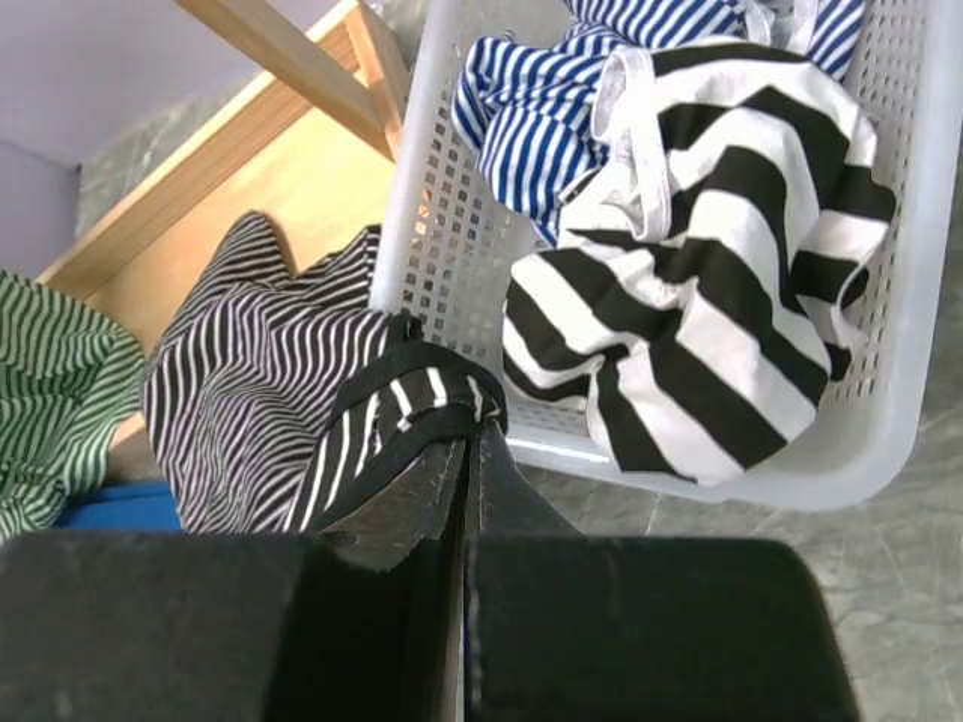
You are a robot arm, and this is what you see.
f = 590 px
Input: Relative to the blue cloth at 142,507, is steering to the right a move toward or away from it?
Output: away from
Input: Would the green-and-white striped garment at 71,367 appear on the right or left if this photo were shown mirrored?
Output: right
